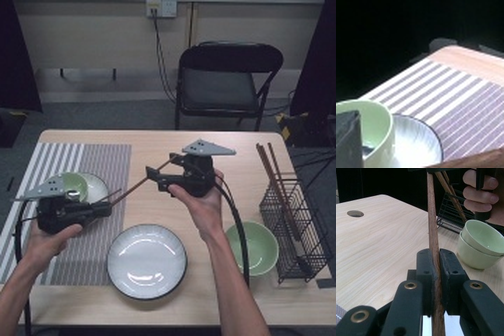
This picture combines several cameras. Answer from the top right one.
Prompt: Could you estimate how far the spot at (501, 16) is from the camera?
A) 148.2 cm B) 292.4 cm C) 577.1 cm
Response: A

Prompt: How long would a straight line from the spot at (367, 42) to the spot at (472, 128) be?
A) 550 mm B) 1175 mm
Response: B

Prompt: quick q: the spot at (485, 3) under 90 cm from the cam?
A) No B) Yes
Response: A

